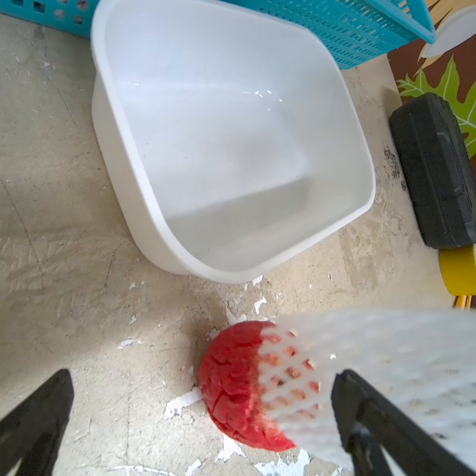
Q: Gripper pointing at the white tub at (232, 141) with under 35 mm of offset from its axis?
A: no
Q: how much further does the gripper need to advance to be level with the white tub
Reply in plain English.
A: Along the tool axis, the white tub sits beyond the tool tip by 196 mm.
